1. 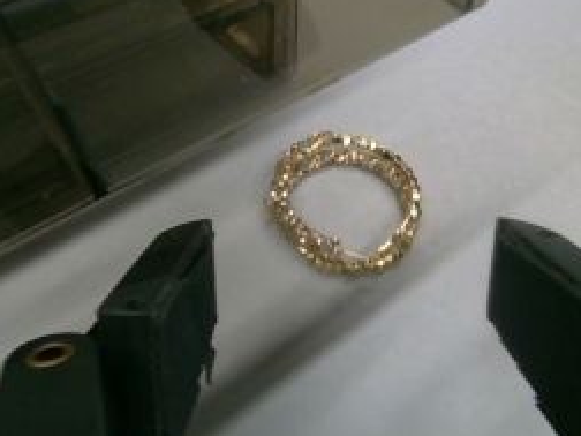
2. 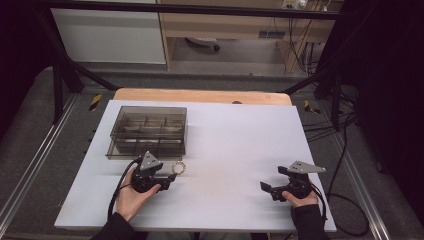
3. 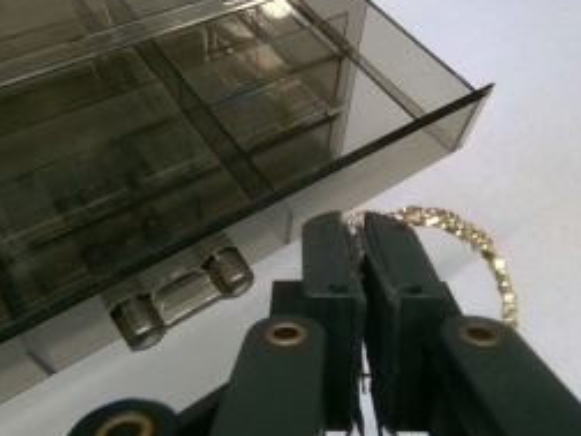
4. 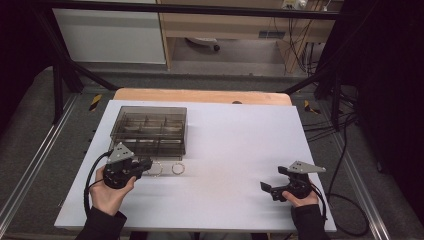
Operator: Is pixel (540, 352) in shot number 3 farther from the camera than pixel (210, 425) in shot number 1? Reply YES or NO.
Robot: YES.
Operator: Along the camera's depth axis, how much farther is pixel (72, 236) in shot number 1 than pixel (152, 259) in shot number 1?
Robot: 2.4 inches.
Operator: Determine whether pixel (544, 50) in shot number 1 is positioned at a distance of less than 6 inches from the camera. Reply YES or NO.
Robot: NO.
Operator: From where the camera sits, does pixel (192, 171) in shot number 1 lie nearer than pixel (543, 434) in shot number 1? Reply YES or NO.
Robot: NO.
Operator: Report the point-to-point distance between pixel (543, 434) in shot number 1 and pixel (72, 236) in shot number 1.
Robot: 5.3 inches.
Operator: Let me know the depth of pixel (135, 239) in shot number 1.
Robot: 5.7 inches.
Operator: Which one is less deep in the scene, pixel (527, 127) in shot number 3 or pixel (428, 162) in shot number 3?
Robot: Pixel (428, 162) in shot number 3.
